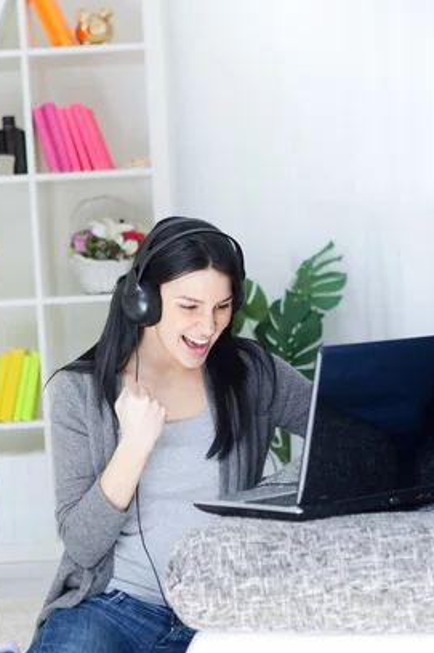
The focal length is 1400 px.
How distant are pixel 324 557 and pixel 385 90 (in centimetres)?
287

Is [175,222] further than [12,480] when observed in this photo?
No

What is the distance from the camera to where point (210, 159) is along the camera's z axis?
14.8 feet

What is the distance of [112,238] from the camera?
13.8 feet

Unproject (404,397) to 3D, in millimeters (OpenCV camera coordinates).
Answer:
(242, 91, 1813)

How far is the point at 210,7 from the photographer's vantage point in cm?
449

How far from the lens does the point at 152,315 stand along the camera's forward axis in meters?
2.16

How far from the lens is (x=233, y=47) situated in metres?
4.48

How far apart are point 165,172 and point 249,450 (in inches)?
79.8

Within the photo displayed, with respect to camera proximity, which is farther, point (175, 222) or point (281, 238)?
point (281, 238)

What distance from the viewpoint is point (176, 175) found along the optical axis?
4551 millimetres

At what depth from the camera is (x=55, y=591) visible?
2.23m

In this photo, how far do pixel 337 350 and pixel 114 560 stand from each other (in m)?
0.70

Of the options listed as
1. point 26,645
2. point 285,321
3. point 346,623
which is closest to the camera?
point 346,623

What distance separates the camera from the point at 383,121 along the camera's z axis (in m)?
4.29

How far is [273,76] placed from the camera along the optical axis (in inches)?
175

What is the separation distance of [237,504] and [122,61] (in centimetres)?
298

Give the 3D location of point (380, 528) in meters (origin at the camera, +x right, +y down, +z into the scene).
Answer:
(0.19, 0.24, 1.65)

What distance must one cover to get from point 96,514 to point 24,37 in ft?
7.91

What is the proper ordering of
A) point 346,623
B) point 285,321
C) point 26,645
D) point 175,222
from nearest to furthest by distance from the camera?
point 346,623 → point 175,222 → point 26,645 → point 285,321

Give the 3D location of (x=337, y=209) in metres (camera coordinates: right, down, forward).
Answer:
(0.38, -0.37, 4.42)

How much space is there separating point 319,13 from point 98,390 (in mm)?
2433

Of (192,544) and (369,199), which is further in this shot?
(369,199)
